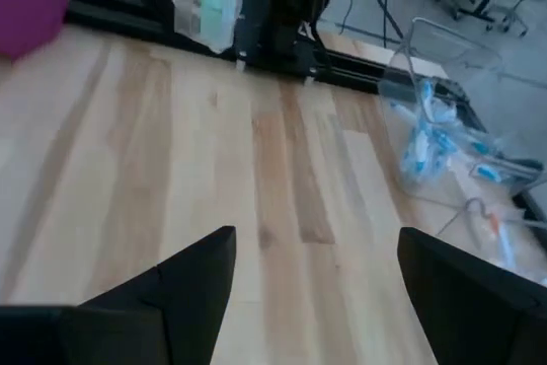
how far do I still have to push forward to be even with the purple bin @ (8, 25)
approx. 10.8 in
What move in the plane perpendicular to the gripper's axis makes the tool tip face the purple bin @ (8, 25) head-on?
11.7 in left / 3.5 in up
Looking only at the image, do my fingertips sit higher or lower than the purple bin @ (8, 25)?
lower
